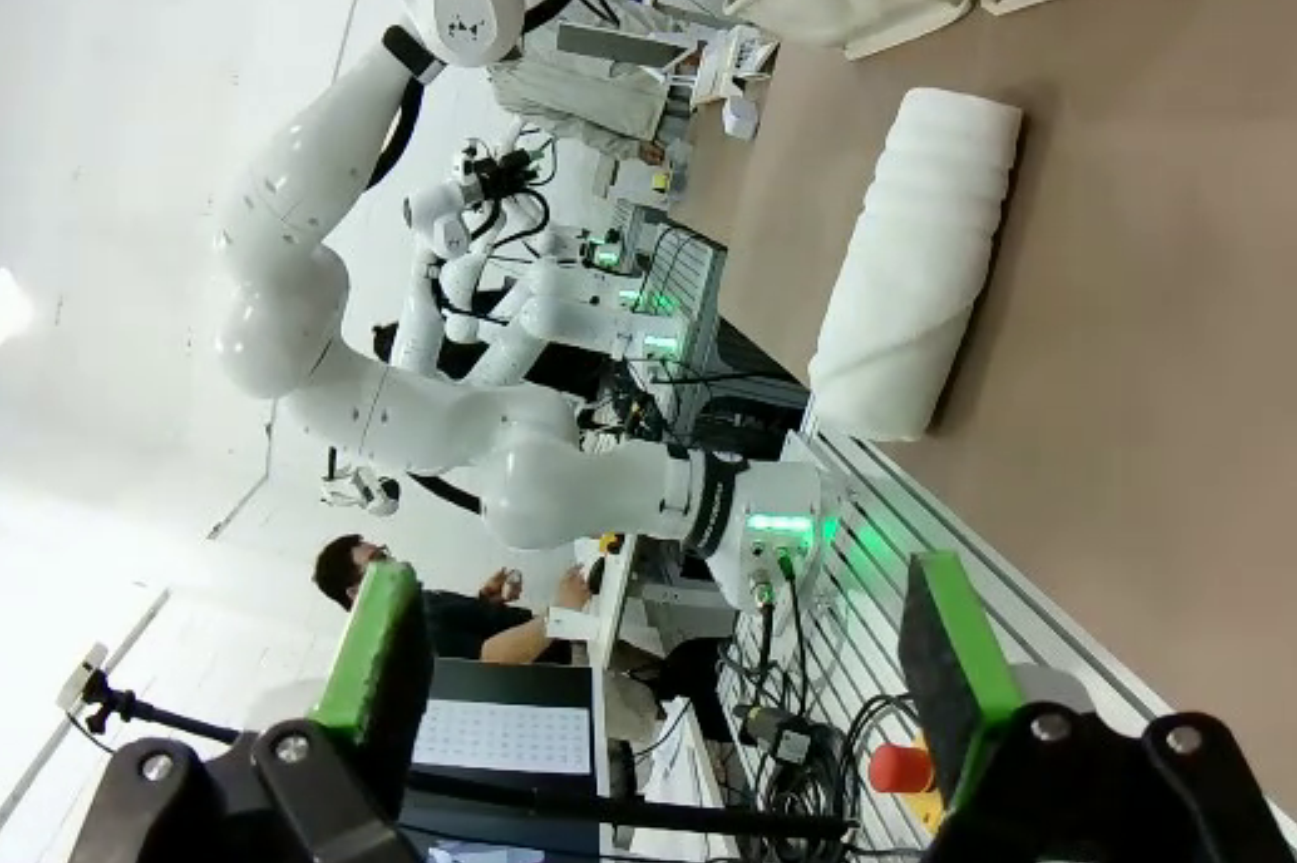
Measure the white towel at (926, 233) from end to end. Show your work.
Actual size ~ 21.3 cm
Edge pixels: (859, 437), (972, 97)
Size in pixels = sqrt((972 - 859)**2 + (437 - 97)**2) = 358 px
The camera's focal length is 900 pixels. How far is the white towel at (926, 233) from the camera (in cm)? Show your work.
Distance = focal length * actual size / size in pixels = 900 * 21.3 / 358 = 53.5 cm
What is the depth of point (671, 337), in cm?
230.9
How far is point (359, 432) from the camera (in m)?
0.923
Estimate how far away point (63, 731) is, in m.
2.685
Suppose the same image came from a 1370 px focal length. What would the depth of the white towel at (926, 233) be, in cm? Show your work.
Distance = focal length * actual size / size in pixels = 1370 * 21.3 / 358 = 81.5 cm
